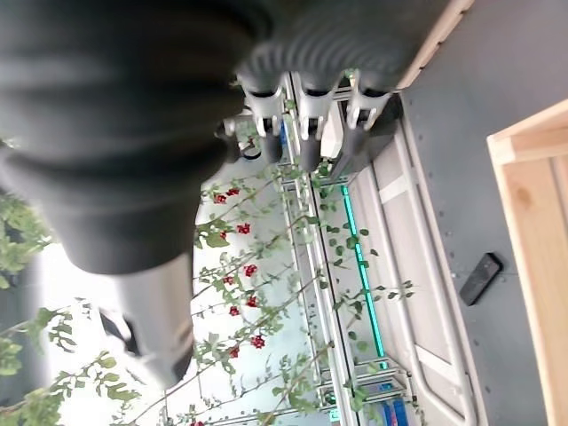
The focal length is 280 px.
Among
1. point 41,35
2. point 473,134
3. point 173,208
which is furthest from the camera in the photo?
point 473,134

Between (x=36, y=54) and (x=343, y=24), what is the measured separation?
0.057m

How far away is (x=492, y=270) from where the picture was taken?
0.549 metres

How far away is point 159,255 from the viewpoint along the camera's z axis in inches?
2.52

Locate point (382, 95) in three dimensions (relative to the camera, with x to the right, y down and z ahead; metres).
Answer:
(0.043, -0.050, 0.107)

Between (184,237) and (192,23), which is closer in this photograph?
(192,23)

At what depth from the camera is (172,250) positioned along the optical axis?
0.216 feet

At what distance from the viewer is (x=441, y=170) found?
0.637 m

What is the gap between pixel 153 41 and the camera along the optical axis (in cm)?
4.4

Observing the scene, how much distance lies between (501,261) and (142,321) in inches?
25.51

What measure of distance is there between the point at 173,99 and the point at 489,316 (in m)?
0.736

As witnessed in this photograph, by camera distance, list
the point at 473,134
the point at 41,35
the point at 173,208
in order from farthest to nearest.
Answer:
the point at 473,134, the point at 173,208, the point at 41,35

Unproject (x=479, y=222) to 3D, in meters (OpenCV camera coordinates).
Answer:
(0.412, -0.008, 0.554)

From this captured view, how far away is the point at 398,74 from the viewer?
77 millimetres

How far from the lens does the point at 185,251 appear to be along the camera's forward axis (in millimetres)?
71

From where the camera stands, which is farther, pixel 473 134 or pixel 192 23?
pixel 473 134

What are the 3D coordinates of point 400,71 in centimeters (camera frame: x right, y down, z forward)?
(3.5, -4.1, 7.5)

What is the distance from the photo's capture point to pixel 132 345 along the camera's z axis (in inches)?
2.82

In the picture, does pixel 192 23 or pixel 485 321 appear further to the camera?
pixel 485 321

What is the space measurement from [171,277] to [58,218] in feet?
0.085

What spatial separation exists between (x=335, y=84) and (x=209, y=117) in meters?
0.061

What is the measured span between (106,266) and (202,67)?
1.79 inches

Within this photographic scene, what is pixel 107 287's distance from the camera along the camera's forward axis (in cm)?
6.3
